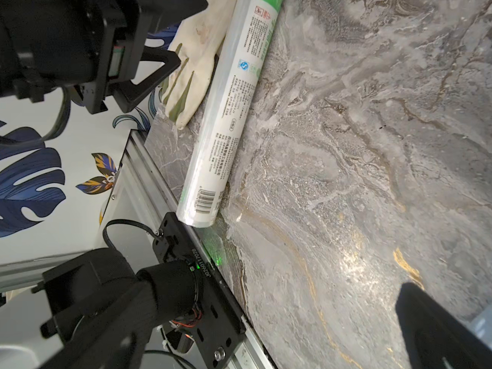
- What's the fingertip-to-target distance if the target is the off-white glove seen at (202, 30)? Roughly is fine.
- 0.38 metres
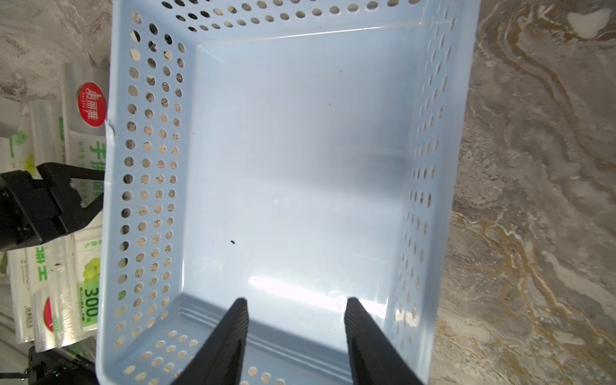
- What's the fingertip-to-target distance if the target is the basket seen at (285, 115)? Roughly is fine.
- 0.17 metres
